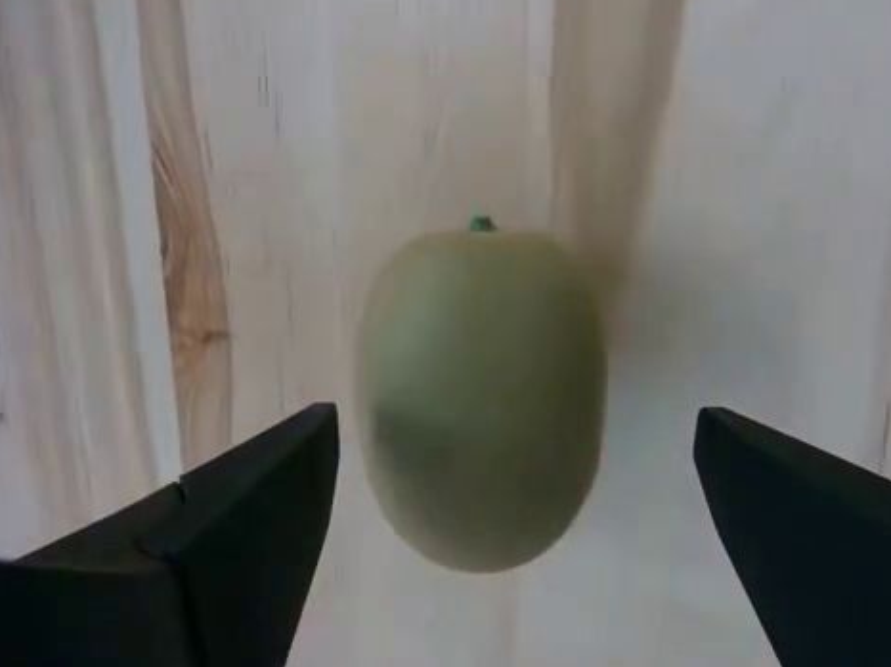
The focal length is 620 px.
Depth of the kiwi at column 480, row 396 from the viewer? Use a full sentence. From the lens, the kiwi at column 480, row 396 is about 116 mm away.
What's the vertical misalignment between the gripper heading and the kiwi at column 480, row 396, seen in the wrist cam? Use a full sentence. From the hand camera's perspective, the kiwi at column 480, row 396 is offset from the gripper centerline by 5 mm up.
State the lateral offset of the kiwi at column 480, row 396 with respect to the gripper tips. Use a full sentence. Seen from the wrist camera, the kiwi at column 480, row 396 is offset from the fingertips by 6 mm to the left.
